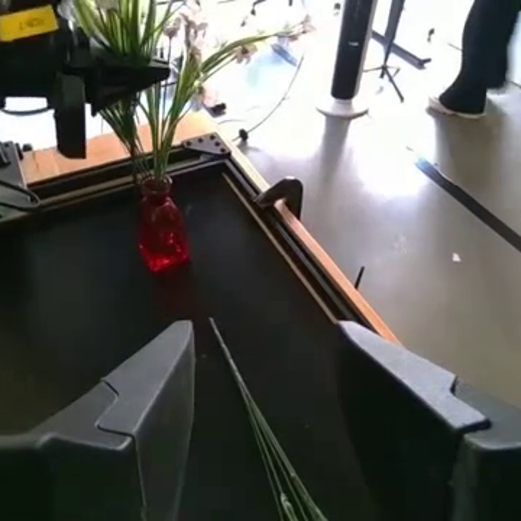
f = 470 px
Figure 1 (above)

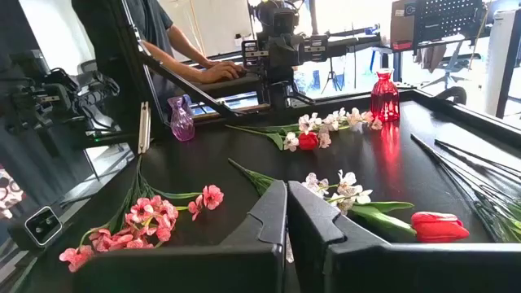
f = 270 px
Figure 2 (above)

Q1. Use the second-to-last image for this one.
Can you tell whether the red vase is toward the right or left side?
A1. left

